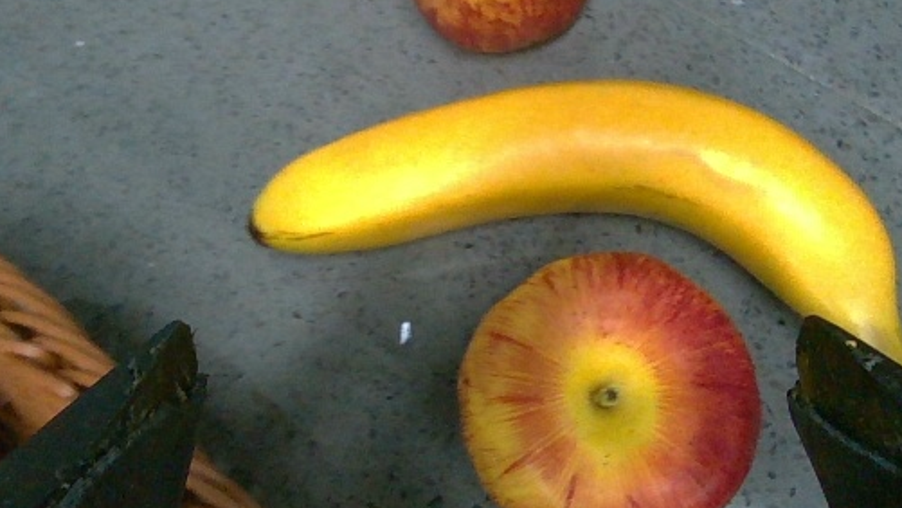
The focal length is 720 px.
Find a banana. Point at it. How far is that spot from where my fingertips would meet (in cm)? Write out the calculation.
Where the fingertips would meet: at (480, 329), depth ≈ 10.2 cm
Banana: at (692, 159), depth ≈ 19.9 cm
Ahead = object depth - fingertip depth = 19.9 - 10.2 = 9.7 cm
Right of the fingertips ≈ 6.7 cm
Down from the fingertips ≈ -2.7 cm
Straight-line distance = sqrt(ahead^2 + right^2 + down^2) = sqrt(9.7^2 + 6.7^2 + (-2.7)^2) = 12.1 cm
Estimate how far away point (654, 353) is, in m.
0.154
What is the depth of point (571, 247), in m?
0.231
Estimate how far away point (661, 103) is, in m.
0.205
